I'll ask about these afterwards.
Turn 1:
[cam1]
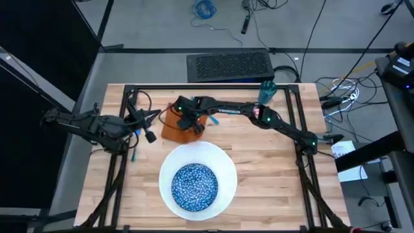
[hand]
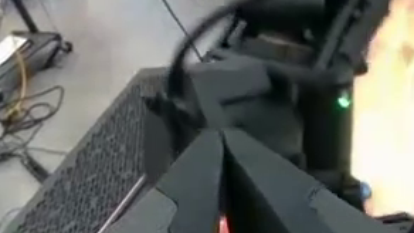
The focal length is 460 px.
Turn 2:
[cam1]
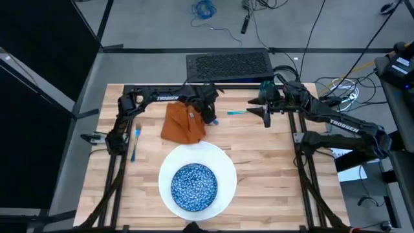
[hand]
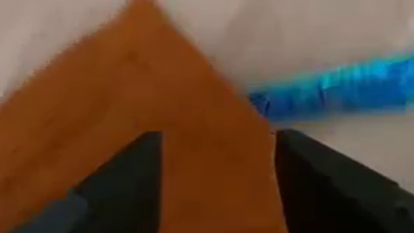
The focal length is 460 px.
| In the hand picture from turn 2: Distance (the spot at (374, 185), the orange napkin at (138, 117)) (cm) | 7 |
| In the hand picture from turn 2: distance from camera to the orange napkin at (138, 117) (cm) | 13 |
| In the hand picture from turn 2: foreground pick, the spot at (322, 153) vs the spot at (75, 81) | spot at (322, 153) |
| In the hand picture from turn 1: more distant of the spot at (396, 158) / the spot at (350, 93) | spot at (396, 158) |
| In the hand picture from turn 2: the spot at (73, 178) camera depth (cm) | 14 |
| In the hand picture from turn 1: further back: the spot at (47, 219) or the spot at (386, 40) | spot at (47, 219) |
